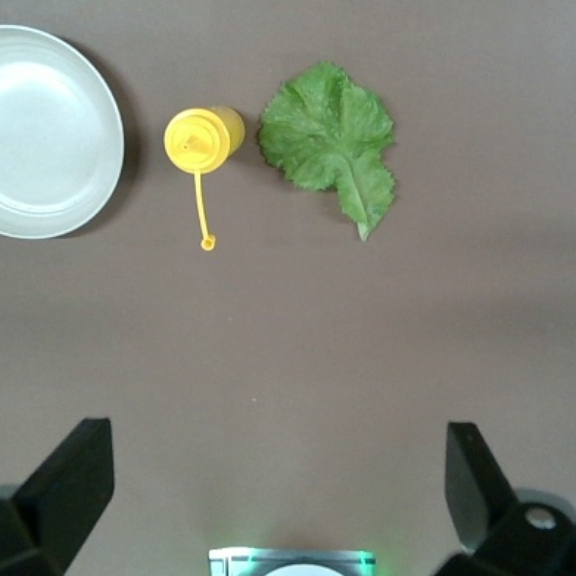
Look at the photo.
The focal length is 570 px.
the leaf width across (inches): 5.5
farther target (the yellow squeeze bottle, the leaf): leaf
